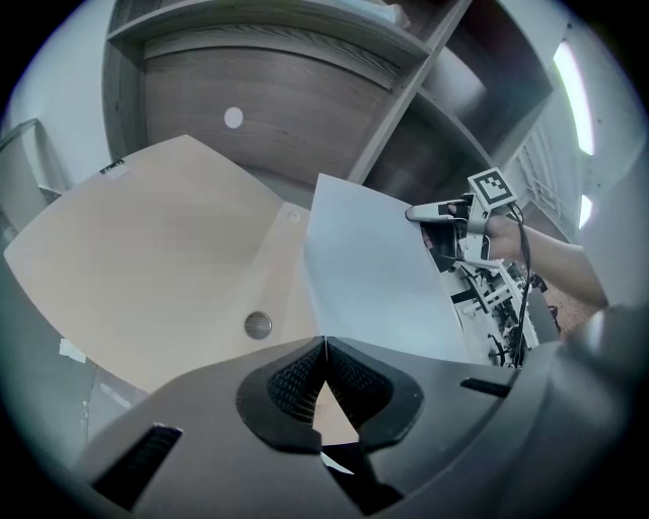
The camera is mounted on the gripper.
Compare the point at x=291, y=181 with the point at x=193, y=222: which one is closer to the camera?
point at x=193, y=222
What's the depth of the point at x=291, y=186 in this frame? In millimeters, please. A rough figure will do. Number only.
342
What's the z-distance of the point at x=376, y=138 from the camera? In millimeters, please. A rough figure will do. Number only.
198
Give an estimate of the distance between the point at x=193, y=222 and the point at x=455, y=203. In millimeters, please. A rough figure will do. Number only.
372
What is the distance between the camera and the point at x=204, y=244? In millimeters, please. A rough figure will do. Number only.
144
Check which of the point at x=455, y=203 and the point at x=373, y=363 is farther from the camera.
point at x=455, y=203
